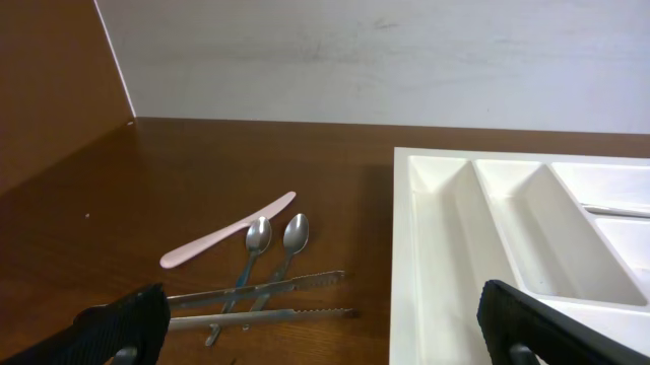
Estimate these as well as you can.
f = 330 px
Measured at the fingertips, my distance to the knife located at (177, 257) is 29.7 centimetres.
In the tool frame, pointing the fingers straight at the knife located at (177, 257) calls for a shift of 15.6 centimetres to the left and 14.9 centimetres down.
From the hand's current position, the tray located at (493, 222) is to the right.
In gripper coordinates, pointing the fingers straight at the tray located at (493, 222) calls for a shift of 15.5 centimetres to the right and 9.4 centimetres down.
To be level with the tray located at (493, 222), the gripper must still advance 18.7 centimetres.
